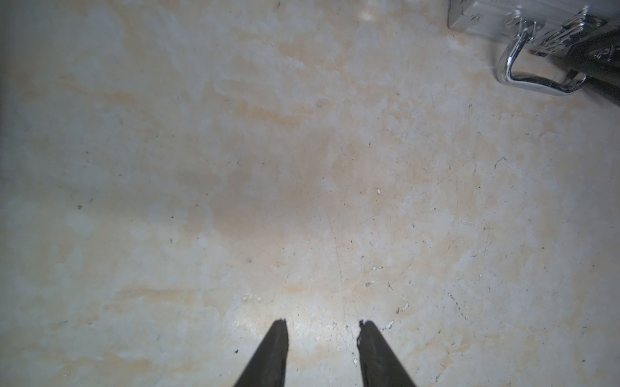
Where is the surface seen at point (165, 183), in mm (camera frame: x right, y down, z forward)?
(-105, -9, 154)

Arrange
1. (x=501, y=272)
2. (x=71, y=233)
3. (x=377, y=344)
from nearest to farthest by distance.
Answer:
(x=377, y=344) → (x=71, y=233) → (x=501, y=272)

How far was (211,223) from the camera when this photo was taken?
0.16 metres

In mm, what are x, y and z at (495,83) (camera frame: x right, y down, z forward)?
(175, -103, 208)

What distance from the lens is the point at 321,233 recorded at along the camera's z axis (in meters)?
0.18

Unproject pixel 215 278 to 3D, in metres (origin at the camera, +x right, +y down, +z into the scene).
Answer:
(-0.073, 0.057, 0.163)

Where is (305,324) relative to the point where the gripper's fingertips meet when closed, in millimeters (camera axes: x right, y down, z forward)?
(-6, 48, 83)

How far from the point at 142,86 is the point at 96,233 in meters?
0.10

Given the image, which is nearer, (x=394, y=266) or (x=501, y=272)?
(x=394, y=266)

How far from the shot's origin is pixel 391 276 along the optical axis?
0.19 m

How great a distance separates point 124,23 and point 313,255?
20.3cm

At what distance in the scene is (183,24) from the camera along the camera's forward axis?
0.15 metres

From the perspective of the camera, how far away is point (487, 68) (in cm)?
20.5

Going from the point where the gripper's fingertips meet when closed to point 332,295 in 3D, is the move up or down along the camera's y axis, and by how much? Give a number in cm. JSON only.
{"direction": "down", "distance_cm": 2.7}

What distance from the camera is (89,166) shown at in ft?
0.47

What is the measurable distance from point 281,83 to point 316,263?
13.7 cm

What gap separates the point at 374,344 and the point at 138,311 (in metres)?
0.17

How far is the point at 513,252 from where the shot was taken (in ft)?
0.72

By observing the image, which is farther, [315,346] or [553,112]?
[553,112]

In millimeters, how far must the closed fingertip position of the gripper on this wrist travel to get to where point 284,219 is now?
87

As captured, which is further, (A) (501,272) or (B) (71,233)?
(A) (501,272)

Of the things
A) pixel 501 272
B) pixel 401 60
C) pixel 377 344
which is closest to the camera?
pixel 377 344

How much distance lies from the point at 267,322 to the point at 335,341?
0.197 feet

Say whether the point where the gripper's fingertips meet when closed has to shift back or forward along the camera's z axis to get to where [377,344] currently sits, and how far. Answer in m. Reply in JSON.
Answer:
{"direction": "back", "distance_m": 0.021}

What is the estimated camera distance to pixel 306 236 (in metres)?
0.18

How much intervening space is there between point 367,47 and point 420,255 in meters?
0.18

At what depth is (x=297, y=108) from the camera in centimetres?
17.1
